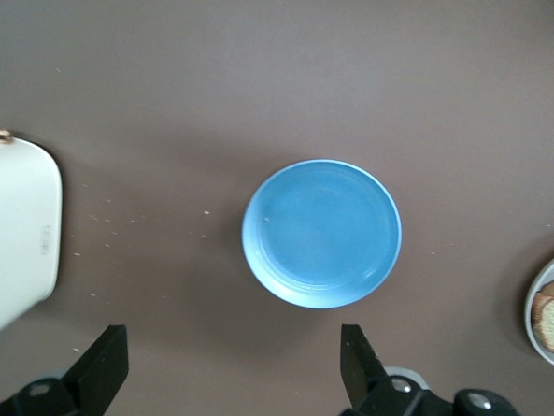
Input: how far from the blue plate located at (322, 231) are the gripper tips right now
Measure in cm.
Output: I'd put it at 32.5 centimetres.
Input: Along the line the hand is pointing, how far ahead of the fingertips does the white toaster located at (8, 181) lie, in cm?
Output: Close to 22.9 centimetres.
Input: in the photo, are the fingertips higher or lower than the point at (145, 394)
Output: In the photo, the fingertips appear higher than the point at (145, 394).
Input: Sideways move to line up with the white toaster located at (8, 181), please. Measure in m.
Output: Estimate: 0.259 metres left.
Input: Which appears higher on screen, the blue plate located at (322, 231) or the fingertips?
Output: In the photo, the blue plate located at (322, 231) appears higher than the fingertips.
